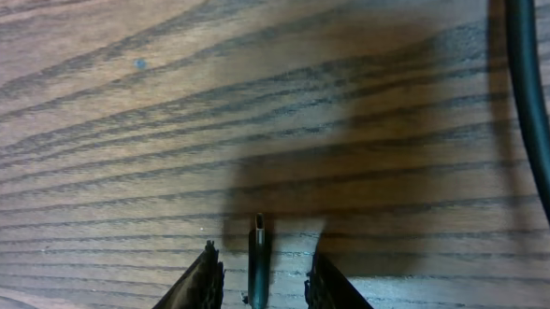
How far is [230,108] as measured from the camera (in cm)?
9.0

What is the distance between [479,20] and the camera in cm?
6.8

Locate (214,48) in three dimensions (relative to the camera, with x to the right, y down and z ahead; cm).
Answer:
(-1.7, -3.0, 8.6)

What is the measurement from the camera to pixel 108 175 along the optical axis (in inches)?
4.35

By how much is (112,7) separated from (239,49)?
0.141ft

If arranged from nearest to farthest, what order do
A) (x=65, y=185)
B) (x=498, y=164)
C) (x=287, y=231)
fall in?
(x=498, y=164), (x=287, y=231), (x=65, y=185)

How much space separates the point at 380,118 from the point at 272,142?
3.0 cm

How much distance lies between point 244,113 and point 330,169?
30 mm

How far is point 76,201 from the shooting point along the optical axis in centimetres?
11.9

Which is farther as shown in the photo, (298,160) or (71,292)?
(71,292)

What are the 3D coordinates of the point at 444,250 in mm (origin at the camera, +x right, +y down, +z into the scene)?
(48, 27, 85)

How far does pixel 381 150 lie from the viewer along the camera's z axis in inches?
3.23

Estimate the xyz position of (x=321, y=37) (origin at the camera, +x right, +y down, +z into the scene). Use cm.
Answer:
(1.2, -3.0, 7.8)

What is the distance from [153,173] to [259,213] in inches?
1.56

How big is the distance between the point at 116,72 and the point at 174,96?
0.072 feet

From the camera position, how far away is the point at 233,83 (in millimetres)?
88

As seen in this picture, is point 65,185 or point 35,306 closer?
point 65,185

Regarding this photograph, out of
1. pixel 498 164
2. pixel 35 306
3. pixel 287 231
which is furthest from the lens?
pixel 35 306

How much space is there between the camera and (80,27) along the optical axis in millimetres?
96

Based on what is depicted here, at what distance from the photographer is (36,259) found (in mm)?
138

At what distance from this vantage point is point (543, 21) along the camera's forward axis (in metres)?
0.065
